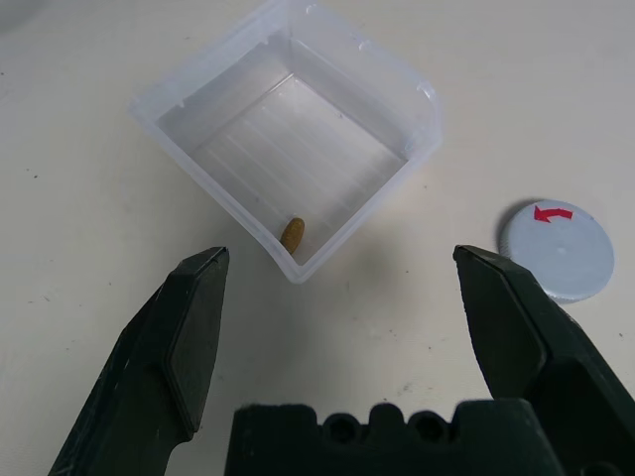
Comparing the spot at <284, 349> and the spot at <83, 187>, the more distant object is the spot at <83, 187>.
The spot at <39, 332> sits 0.18 m from the camera.
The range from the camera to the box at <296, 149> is 0.21 m.
